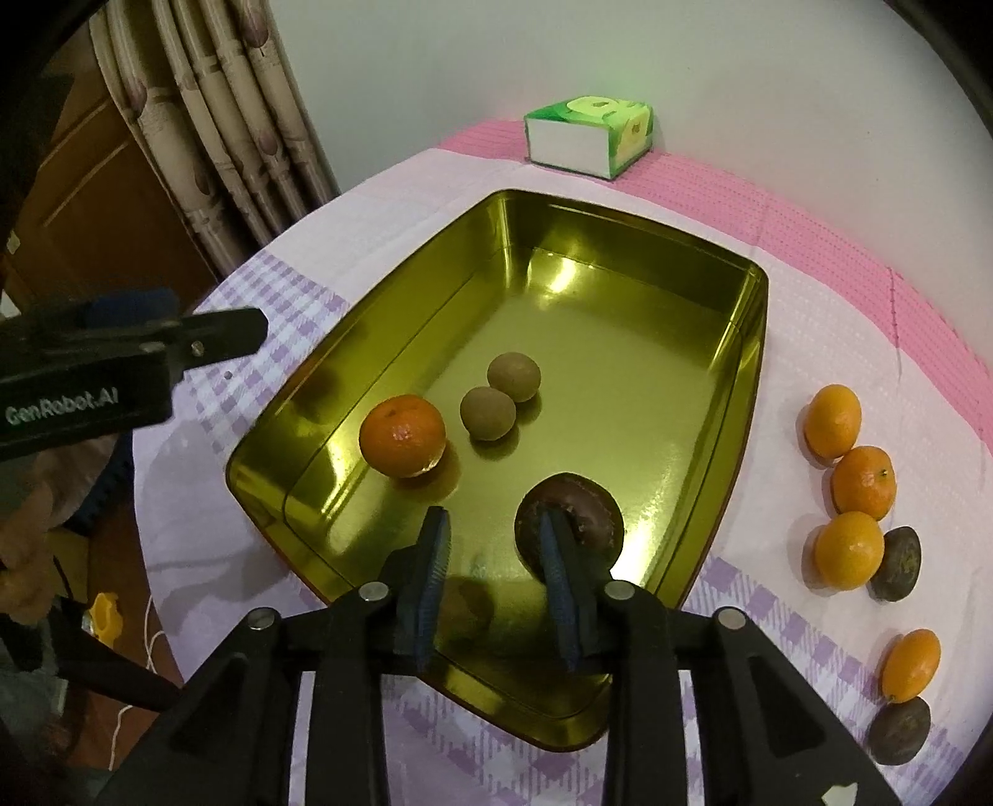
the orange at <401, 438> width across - 4 cm
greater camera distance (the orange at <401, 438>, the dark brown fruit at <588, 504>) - the orange
